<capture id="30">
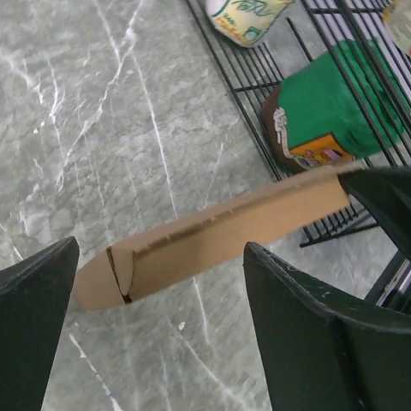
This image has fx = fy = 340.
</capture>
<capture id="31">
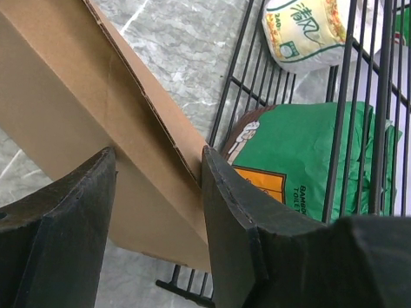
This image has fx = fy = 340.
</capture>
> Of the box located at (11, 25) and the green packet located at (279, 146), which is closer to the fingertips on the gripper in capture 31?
The box.
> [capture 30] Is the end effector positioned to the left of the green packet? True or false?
True.
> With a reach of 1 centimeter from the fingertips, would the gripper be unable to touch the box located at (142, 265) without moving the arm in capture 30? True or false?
True.
